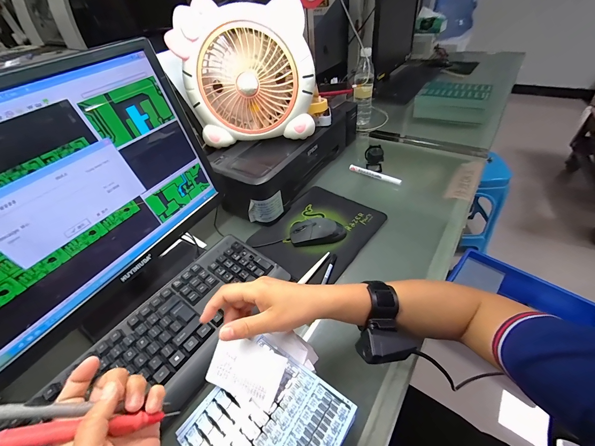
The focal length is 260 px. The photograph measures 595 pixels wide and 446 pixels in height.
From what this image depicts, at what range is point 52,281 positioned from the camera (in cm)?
52.8

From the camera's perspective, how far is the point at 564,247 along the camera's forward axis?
1.304 meters

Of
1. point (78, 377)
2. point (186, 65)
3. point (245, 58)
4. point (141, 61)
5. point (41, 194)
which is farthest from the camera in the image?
point (245, 58)

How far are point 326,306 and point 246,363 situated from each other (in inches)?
4.41

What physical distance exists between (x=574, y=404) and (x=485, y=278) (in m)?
1.056

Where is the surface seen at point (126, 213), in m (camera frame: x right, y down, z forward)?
(-0.270, -0.016, 0.408)

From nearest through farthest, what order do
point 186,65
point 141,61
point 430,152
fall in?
point 141,61, point 186,65, point 430,152

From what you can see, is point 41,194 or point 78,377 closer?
point 78,377

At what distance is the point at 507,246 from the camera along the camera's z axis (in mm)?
1448

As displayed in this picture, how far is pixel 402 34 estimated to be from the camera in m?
1.195

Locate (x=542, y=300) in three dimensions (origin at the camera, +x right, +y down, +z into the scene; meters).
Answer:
(0.957, 0.301, 1.004)

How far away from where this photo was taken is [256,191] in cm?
52.3

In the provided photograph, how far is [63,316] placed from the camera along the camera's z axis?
1.200 feet

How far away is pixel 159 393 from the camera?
0.249 meters

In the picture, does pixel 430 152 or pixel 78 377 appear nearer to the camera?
pixel 78 377

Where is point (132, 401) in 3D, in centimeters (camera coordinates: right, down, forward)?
(-14.8, 16.0, 23.2)

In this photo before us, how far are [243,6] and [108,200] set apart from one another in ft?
1.318

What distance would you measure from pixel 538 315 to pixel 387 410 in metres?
0.205

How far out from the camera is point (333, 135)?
28.06 inches

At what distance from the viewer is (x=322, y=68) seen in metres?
1.651

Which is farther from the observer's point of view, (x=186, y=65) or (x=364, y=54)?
(x=364, y=54)

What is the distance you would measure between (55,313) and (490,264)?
1.380m

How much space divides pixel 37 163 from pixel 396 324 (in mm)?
484
